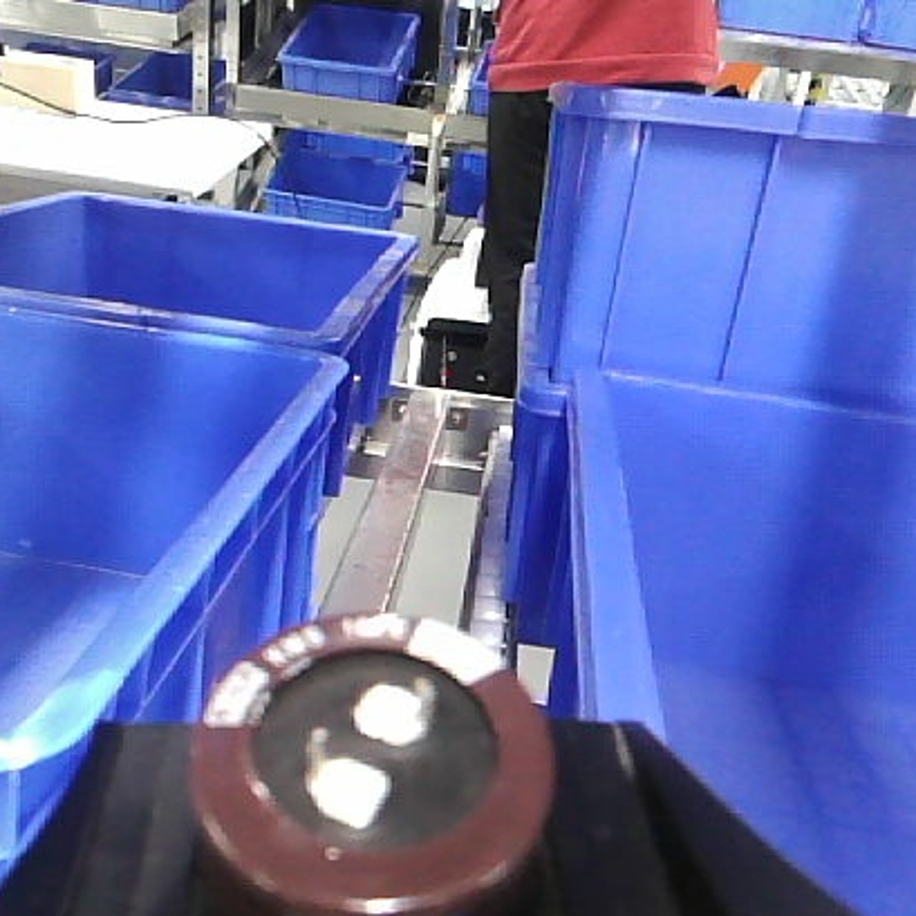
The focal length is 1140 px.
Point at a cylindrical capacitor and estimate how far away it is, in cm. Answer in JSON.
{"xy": [375, 755], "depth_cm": 9.2}
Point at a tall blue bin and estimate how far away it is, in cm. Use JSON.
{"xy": [122, 258], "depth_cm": 103.9}
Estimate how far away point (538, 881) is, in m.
0.09
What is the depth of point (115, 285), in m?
1.05
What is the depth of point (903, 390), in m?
0.57
